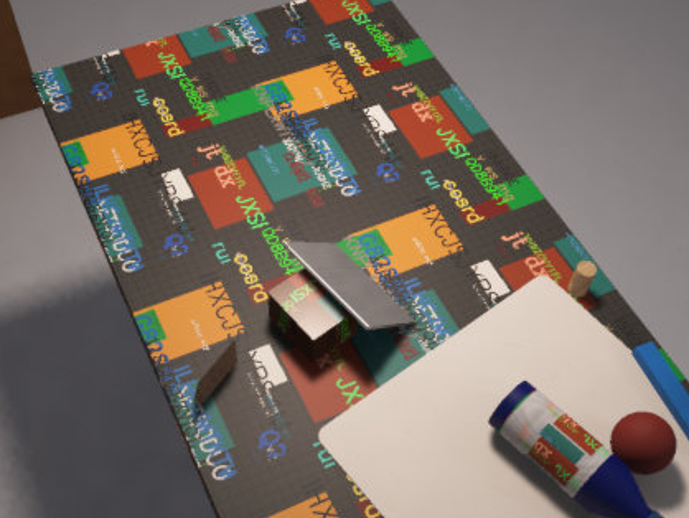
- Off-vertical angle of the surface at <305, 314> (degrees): 89 degrees
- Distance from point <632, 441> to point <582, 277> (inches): 9 inches
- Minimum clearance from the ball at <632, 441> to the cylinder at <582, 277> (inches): 7 inches
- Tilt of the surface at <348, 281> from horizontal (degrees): 40 degrees
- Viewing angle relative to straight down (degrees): 37 degrees
